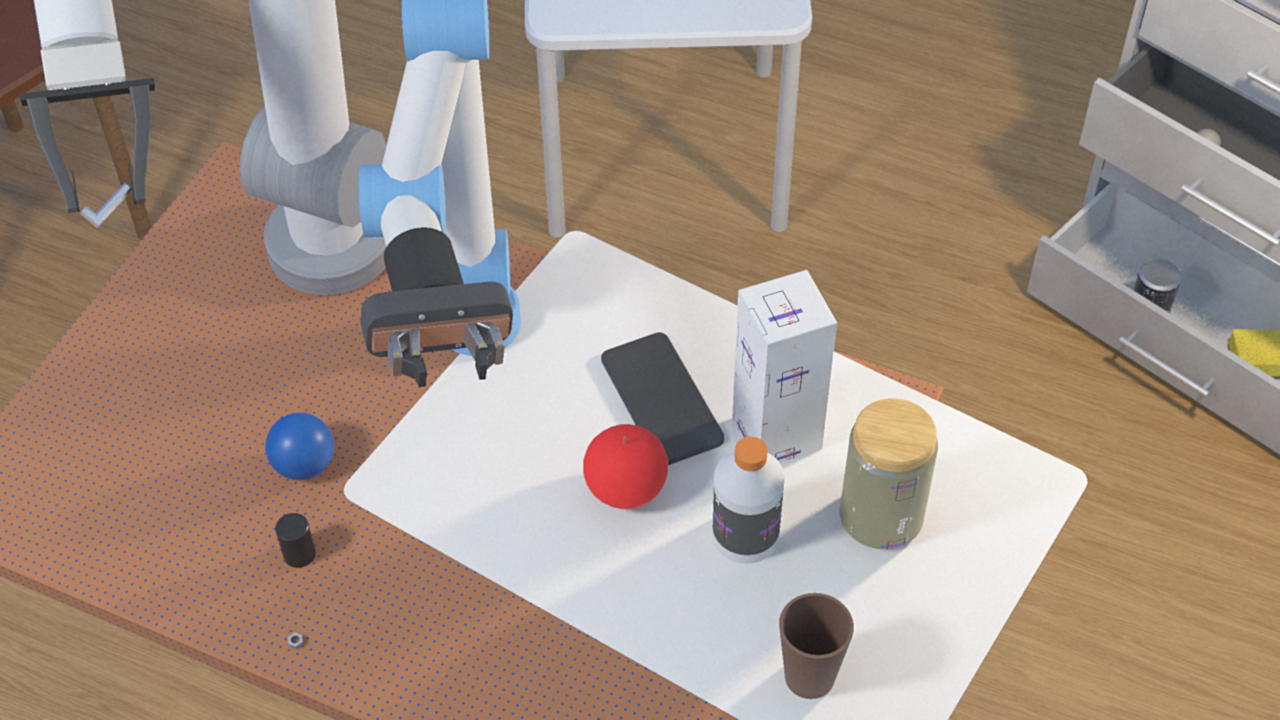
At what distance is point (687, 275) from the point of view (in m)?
3.169

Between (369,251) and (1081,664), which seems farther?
(1081,664)

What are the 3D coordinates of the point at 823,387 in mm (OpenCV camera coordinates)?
(175, 26, 1798)

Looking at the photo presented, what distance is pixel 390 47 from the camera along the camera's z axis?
3.518 meters

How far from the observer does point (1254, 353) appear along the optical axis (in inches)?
117.39

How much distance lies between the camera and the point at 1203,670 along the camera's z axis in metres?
2.704

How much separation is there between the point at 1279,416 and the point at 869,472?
1375 mm

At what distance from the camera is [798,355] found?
1.742 m

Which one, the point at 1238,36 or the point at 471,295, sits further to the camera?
the point at 1238,36

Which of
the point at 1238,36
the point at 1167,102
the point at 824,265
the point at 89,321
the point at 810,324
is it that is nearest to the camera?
the point at 810,324

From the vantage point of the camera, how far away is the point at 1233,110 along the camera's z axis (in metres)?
2.928

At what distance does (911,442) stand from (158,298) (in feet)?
2.722

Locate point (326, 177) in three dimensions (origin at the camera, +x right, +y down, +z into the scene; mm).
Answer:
(-314, -183, 1890)

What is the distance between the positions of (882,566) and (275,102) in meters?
0.742

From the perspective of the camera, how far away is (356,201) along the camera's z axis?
1937 mm

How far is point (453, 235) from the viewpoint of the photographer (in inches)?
72.75

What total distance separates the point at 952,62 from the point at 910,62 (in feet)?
0.254
